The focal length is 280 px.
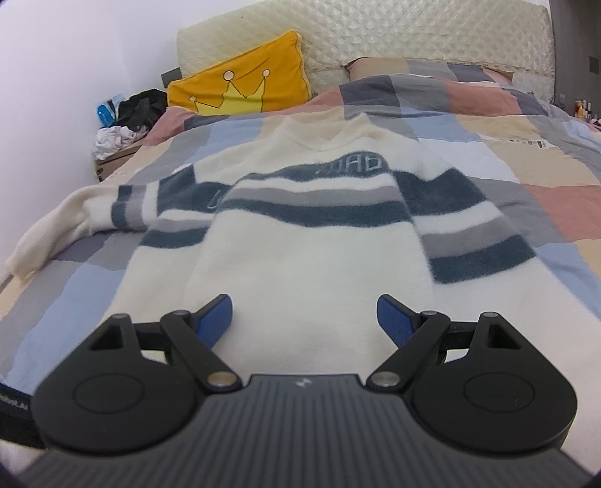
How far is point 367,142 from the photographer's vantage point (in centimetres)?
46.2

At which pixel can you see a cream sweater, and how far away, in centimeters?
[312,262], 23.1 centimeters

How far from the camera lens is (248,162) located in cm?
50.9

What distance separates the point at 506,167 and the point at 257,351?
1.693 feet

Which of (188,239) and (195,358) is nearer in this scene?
(195,358)

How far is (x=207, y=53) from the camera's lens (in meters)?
1.056

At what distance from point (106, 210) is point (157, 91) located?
3.716ft

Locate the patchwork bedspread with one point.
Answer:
(563, 202)

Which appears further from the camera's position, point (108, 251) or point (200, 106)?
point (200, 106)

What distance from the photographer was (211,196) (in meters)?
0.441

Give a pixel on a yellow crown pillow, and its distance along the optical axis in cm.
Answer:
[240,90], 97.9 cm

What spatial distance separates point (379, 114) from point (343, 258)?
0.622m

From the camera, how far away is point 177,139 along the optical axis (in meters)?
0.853

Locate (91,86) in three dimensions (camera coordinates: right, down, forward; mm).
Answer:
(-1184, -810, 1045)

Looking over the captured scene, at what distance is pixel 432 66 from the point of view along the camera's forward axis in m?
0.834

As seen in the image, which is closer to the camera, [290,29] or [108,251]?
[108,251]

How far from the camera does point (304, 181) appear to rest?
33.2 cm

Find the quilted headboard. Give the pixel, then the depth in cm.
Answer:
[413,33], 84.9 cm

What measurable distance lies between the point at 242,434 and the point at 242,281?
0.190m

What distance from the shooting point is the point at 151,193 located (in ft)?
1.648

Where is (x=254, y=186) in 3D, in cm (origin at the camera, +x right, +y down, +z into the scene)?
(-6.1, -5.7, 33.7)
